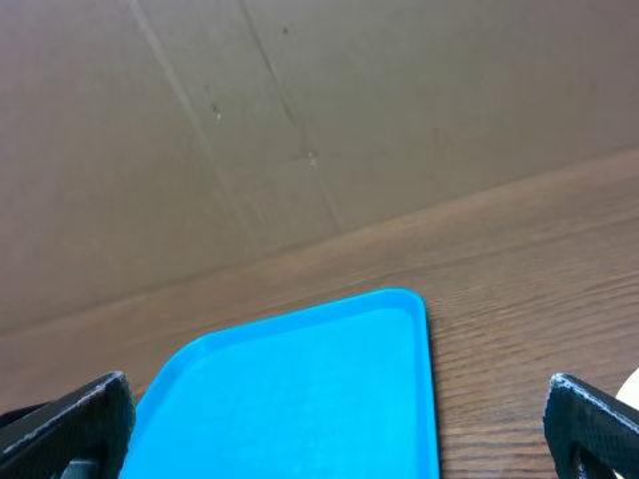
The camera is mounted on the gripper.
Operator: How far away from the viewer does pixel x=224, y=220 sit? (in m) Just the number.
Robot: 0.693
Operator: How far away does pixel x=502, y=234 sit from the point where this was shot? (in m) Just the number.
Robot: 0.464
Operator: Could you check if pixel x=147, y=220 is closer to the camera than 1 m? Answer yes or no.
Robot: yes
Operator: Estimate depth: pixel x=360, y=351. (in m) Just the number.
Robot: 0.391
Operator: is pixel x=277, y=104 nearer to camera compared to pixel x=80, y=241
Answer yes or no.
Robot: yes
